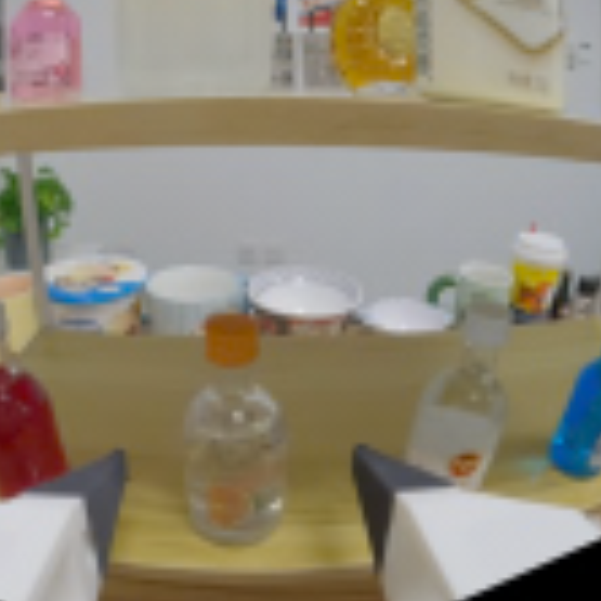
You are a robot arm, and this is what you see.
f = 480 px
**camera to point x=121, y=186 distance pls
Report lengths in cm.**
About 187 centimeters.

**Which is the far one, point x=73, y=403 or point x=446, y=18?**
I'd go with point x=73, y=403.

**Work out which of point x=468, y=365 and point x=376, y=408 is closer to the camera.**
Going with point x=468, y=365.

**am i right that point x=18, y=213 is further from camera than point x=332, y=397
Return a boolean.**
true

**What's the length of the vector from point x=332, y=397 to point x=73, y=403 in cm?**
Best guess: 15 centimeters.

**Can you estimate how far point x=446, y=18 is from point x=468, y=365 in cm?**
About 12 centimeters, straight-line.

